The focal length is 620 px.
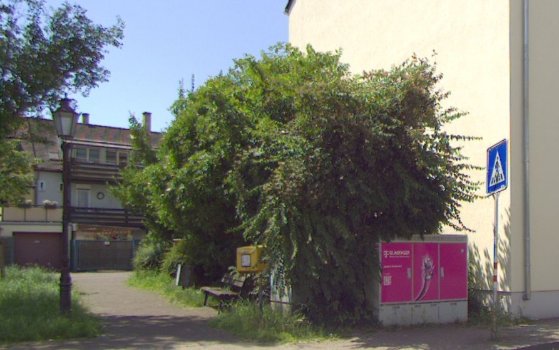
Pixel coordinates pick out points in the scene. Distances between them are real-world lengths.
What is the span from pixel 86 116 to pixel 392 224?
41282 mm

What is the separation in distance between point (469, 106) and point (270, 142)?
4.81m

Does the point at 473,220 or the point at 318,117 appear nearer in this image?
the point at 318,117

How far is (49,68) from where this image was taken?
12.6 meters

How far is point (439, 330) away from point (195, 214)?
8.09m

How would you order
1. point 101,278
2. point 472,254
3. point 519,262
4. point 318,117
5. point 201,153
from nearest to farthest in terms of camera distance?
point 318,117 < point 519,262 < point 472,254 < point 201,153 < point 101,278

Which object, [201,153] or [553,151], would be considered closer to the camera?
[553,151]

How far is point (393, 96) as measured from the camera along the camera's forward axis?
34.2 feet

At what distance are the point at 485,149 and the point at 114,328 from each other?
6.98m

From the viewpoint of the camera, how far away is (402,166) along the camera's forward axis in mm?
10300

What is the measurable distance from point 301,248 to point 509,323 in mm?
4085

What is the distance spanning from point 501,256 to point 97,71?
9.00 metres

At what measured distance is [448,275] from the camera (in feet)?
37.0

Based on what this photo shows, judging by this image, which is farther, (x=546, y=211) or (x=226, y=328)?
(x=546, y=211)

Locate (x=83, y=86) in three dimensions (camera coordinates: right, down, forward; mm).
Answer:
(-4039, -1737, 13992)

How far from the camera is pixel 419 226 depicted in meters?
11.1

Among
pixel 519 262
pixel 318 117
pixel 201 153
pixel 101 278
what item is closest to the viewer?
pixel 318 117

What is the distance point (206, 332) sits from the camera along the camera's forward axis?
1009cm

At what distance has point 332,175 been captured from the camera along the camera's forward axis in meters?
10.5

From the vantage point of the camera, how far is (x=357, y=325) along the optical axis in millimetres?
10350

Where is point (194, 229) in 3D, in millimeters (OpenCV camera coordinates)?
(-2182, 1397, 16791)

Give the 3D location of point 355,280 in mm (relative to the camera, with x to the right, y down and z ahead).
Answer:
(1355, 1789, 10781)

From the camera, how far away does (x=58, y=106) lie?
12124 mm
